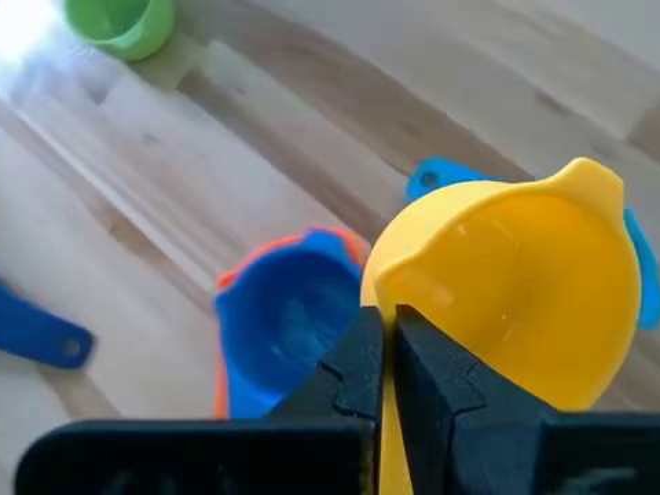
From this vantage point, how far off is point [164, 114]?
=> That's 0.307 m.
depth of point [197, 109]
=> Looks like 0.302 m.
Give the 3D distance separating point [418, 149] and point [435, 391].
=> Straight line: 0.217 m.
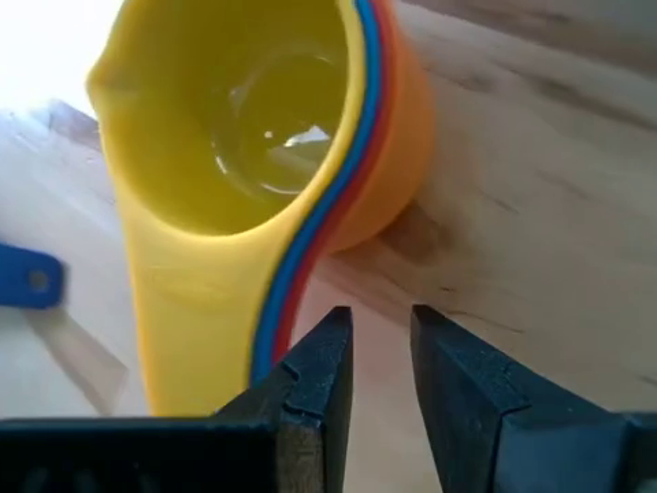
From this vantage point, how far off is point [95, 314]?
=> That's 0.216 m.
depth of point [293, 396]
=> Looks like 0.062 m.
Give the 3D distance separating point [320, 356] and point [71, 21].
=> Straight line: 0.229 m.
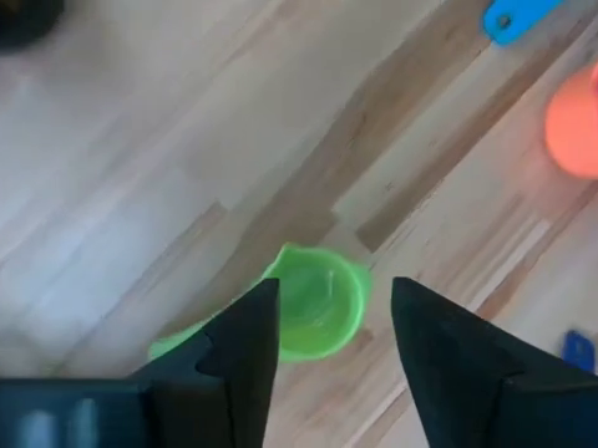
From this vantage point, how far off is point [258, 410]?
=> That's 0.078 m.
depth of point [270, 327]
=> Looks like 0.087 m.
Give the 3D distance separating point [482, 305] and point [185, 115].
=> Straight line: 0.247 m.
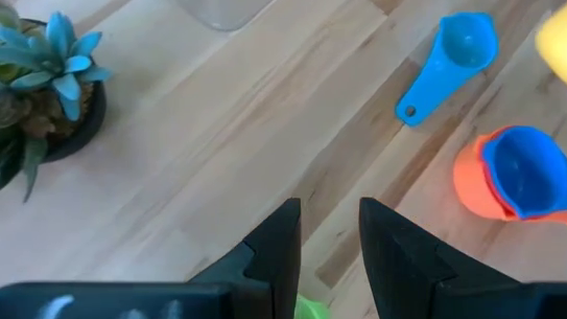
From this vantage point, how far off is point [455, 80]?
=> That's 0.321 m.
depth of point [321, 293]
=> Looks like 0.291 m.
Give the 3D distance separating point [321, 293] and point [495, 77].
=> Straight line: 0.298 m.
